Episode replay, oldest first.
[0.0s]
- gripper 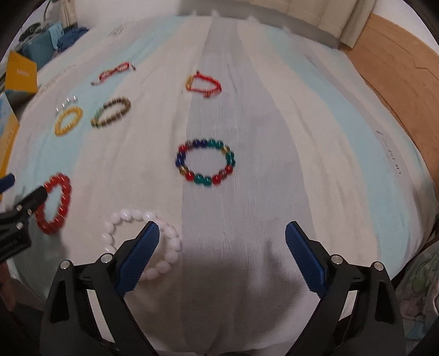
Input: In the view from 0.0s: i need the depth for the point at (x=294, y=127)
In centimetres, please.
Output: The camera is 24.4 cm from the point at (x=294, y=127).
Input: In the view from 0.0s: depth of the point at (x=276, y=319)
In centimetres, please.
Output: Roughly 11.4 cm.
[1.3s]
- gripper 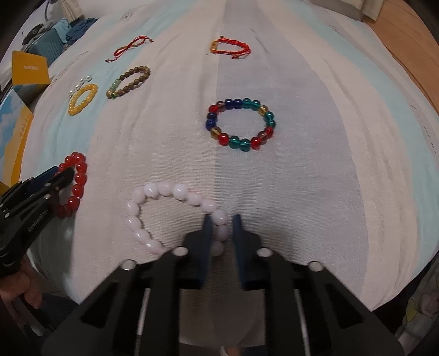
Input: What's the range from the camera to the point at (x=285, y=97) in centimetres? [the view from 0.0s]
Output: I'd estimate 29.1 cm.
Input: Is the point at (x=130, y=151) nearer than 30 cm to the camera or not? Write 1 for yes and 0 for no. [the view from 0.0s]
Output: 1
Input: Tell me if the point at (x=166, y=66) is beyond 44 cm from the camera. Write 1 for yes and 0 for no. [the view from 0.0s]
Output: 0
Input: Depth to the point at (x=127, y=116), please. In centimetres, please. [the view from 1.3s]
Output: Somewhere near 15.4 cm.
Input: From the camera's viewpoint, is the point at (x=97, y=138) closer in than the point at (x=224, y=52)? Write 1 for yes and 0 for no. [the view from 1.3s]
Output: 1
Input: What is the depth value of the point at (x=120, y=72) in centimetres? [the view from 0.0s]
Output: It's roughly 26.7 cm from the lens.
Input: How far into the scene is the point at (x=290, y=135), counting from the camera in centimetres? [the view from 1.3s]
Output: Roughly 14.7 cm.
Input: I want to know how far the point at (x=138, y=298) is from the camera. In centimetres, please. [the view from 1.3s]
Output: It's roughly 5.4 cm from the lens.
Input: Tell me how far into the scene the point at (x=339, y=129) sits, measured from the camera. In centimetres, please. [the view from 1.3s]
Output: Maybe 15.2 cm.
